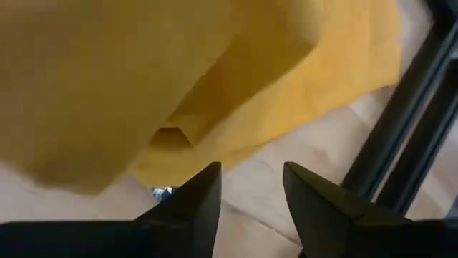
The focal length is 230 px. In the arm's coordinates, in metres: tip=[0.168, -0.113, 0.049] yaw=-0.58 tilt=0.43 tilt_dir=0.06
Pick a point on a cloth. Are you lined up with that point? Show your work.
Cloth: at (109, 83)
Where the gripper would land: (218, 149)
Gap right in the image ≈ -0.066 m
Gap up in the image ≈ 0.042 m
Image right, in the arm's axes = (cos(yaw), sin(yaw)) = (cos(-0.58), sin(-0.58)) = (0.836, -0.548)
Image up, in the arm's axes = (-sin(yaw), cos(yaw)) = (0.548, 0.836)
Move = gap right * image right + gap up * image up = -0.066 * (0.836, -0.548) + 0.042 * (0.548, 0.836) = (-0.032, 0.071) m
New position = tip + move = (0.168, -0.113) + (-0.032, 0.071) = (0.136, -0.042) m
Distance to move = sqrt((-0.032)^2 + 0.071^2) = 0.078 m
Lined up (within 0.02 m)? 0.078 >= 0.02, so no
